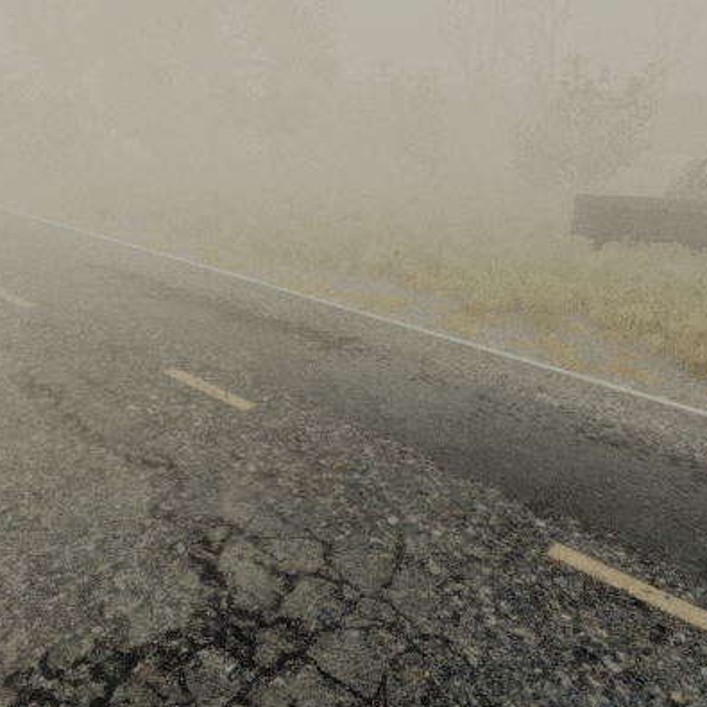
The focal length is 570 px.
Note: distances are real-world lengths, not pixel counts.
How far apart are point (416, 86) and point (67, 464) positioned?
90.0 feet

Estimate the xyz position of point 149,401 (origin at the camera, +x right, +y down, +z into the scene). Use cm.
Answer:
(-217, 54, 648)

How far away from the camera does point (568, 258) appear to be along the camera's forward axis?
43.3 feet

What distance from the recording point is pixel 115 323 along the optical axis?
8.77 meters

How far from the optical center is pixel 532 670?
3231 millimetres

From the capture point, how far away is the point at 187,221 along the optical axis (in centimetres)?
1595

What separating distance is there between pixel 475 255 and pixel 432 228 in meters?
2.51

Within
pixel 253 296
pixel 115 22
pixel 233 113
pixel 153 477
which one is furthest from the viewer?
pixel 233 113

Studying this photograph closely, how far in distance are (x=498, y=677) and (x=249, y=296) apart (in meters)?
8.14

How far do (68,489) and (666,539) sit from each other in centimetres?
494

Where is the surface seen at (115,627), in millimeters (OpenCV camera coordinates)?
(-1484, 1738, 3721)

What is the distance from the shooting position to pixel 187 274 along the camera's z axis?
1159 cm

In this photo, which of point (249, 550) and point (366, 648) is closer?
point (366, 648)

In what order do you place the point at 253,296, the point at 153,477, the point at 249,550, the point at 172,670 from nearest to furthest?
the point at 172,670 → the point at 249,550 → the point at 153,477 → the point at 253,296

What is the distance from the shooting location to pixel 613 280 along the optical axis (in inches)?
434

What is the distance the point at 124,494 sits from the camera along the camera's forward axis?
4.96 meters

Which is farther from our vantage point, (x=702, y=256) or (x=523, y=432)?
(x=702, y=256)

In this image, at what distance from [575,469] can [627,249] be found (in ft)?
34.9

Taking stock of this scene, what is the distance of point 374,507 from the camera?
185 inches

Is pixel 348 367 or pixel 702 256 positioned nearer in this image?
pixel 348 367

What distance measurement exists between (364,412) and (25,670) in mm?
3631

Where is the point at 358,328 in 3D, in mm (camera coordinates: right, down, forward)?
(121, -371, 8929)

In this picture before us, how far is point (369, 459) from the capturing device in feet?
17.6
